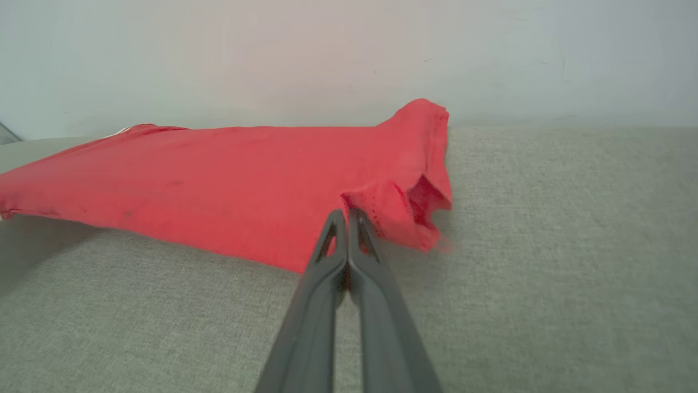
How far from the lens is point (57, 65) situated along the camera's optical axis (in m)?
0.508

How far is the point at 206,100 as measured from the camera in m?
0.505

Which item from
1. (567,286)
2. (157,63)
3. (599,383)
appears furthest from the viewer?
(157,63)

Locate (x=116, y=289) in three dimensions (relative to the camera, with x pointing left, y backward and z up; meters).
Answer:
(0.152, -0.186, -0.061)

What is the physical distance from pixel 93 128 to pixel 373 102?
0.624m

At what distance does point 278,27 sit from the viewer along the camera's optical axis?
38.9 cm

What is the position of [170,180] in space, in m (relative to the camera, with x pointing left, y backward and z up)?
(0.137, -0.224, 0.012)

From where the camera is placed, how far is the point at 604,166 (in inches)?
8.20

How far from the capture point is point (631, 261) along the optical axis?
6.13 inches

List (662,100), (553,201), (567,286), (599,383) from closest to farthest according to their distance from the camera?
(599,383) < (567,286) < (553,201) < (662,100)

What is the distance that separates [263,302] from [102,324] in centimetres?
10.3

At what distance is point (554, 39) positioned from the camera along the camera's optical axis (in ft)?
1.128

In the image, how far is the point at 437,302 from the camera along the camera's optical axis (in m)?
0.154

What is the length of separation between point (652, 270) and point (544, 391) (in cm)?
9.3

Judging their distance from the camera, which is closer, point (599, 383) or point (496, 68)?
point (599, 383)

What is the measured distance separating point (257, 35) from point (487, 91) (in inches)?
12.71

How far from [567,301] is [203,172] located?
0.829ft

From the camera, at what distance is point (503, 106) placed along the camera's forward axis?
416 mm

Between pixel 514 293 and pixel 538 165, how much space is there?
4.35 inches

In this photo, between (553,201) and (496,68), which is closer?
(553,201)

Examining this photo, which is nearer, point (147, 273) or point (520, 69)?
point (147, 273)

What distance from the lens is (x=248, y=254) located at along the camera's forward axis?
7.01 inches

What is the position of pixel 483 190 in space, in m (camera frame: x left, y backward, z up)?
(-0.092, -0.204, 0.004)
